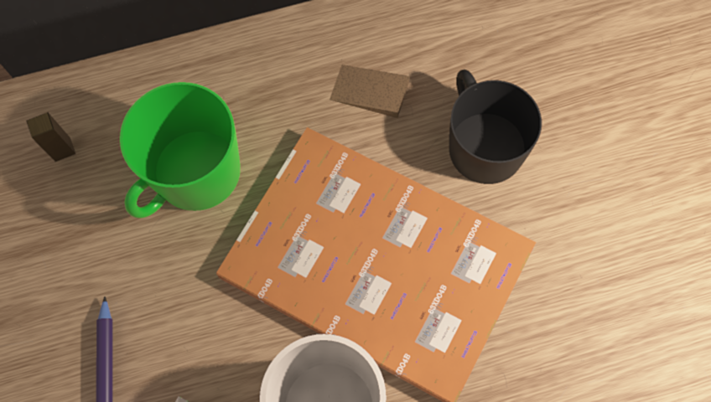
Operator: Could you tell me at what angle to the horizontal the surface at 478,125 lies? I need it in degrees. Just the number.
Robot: 0
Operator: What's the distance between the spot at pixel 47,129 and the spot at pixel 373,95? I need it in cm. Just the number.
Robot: 30
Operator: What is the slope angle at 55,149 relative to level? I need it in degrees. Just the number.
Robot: 90
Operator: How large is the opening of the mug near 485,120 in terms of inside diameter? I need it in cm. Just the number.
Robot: 8
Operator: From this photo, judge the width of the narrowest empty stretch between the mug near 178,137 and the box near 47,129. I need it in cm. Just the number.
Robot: 7
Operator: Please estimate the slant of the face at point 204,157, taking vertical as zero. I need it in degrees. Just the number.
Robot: 90
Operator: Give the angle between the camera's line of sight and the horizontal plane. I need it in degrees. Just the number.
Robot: 71
